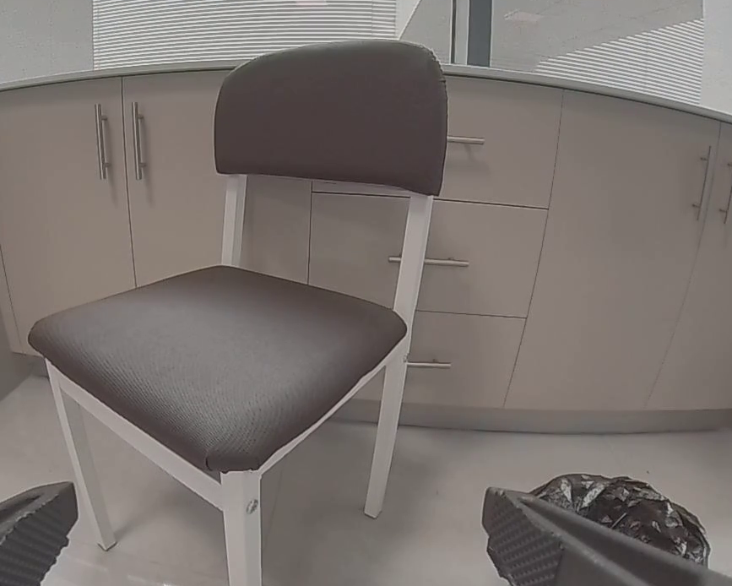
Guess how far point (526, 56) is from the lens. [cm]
115.9 centimetres
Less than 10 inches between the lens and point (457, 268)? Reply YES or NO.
NO
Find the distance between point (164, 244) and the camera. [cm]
82.2 centimetres
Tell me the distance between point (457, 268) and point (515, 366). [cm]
26.8 centimetres
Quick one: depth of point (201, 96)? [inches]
28.0 inches
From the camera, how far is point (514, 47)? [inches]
45.2 inches
